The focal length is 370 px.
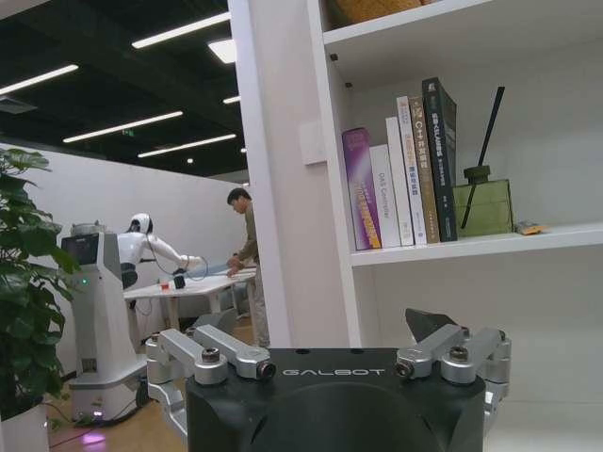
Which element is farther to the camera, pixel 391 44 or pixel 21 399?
pixel 21 399

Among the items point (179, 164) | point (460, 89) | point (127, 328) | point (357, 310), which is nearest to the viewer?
point (357, 310)

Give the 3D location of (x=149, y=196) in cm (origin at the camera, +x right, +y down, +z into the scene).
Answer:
(-200.0, -44.0, 483.9)

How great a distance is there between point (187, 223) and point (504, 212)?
519.7 centimetres

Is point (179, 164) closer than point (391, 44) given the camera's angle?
No

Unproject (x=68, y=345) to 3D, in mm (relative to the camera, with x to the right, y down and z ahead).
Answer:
(-2157, 1068, 3389)

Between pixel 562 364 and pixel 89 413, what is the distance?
2735 millimetres

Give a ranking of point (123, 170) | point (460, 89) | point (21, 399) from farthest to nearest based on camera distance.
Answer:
point (123, 170) → point (21, 399) → point (460, 89)

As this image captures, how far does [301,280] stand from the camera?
860mm

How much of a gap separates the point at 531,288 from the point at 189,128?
22.839 feet

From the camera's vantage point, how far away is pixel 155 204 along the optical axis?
4.91 metres

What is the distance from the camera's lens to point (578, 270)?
0.69 m

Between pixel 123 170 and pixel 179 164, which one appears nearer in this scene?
pixel 123 170

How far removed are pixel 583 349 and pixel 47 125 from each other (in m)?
8.49

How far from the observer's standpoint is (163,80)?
5342 mm

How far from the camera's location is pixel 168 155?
707.6 centimetres

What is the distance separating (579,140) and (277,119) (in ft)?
2.00

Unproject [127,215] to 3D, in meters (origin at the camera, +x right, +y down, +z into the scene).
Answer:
(-2.106, -0.178, 4.457)

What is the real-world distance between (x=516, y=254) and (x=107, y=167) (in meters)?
4.55

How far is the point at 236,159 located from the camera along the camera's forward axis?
263.71 inches

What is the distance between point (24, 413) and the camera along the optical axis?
183.3 cm

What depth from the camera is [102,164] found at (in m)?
4.23

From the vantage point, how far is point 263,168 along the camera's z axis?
866mm
